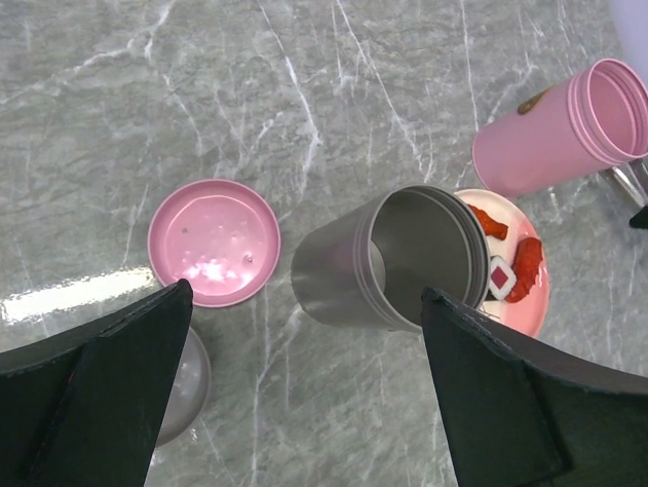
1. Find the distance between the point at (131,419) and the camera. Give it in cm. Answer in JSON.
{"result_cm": 10.3}
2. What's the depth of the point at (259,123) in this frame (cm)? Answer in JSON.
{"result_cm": 41.3}
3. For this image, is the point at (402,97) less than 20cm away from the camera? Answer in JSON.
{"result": false}
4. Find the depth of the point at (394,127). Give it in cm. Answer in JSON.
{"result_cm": 47.9}
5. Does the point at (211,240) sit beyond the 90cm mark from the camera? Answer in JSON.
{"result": false}
